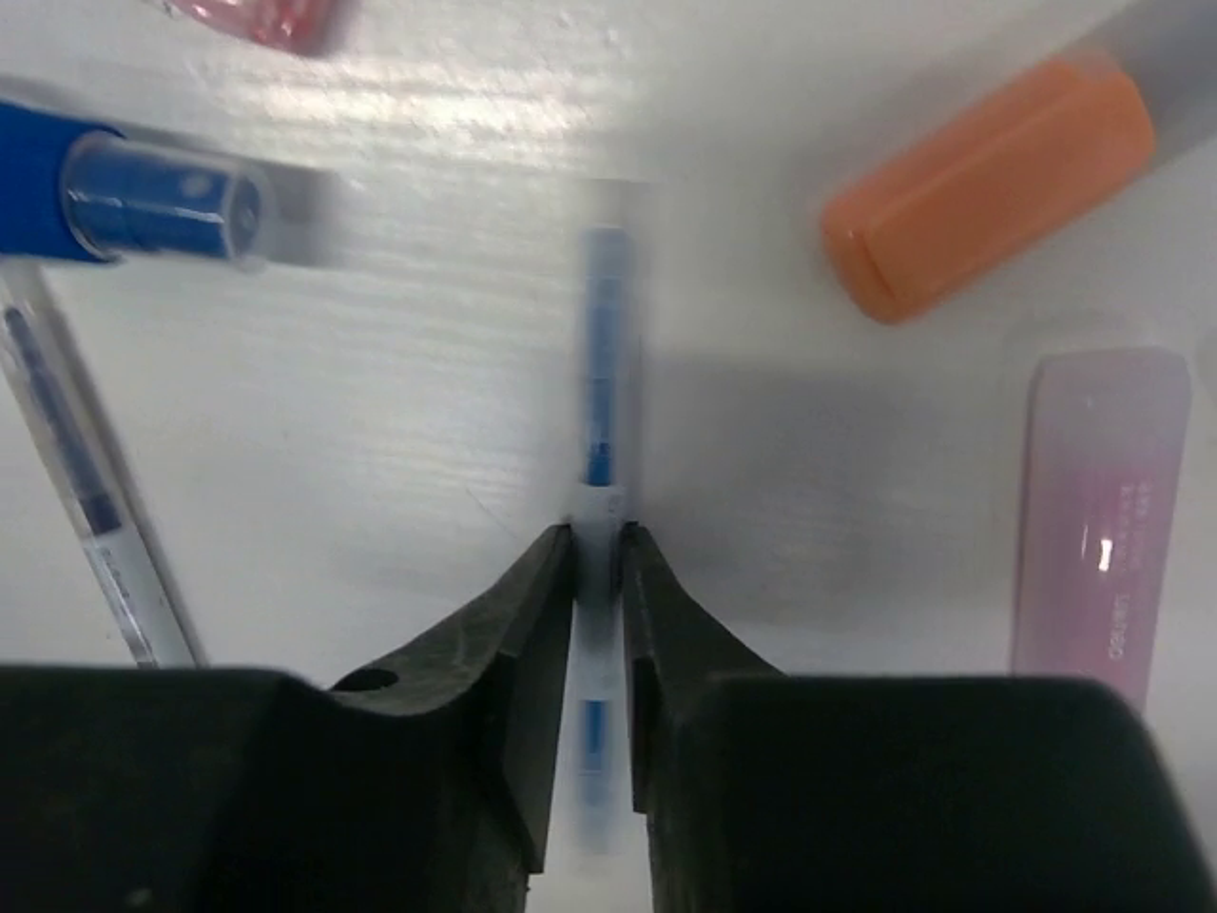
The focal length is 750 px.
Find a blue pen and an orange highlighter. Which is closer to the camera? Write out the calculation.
Blue pen: at (73, 455), depth ~ 14.6 cm
Orange highlighter: at (1054, 143), depth ~ 10.5 cm
Compare the depths: 10.5 < 14.6
Closer to the camera: orange highlighter
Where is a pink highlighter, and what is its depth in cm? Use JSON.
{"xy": [1109, 409], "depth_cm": 13.0}
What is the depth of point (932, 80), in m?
0.117
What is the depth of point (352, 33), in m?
0.119
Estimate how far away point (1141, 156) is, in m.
0.105
